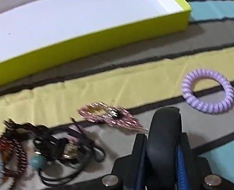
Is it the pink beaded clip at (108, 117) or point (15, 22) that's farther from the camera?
Point (15, 22)
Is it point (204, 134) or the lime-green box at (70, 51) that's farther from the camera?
The lime-green box at (70, 51)
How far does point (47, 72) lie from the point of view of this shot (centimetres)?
About 20.9 centimetres
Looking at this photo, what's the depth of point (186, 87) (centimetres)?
About 19.1 centimetres
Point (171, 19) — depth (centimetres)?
About 21.8 centimetres
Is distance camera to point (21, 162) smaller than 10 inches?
Yes
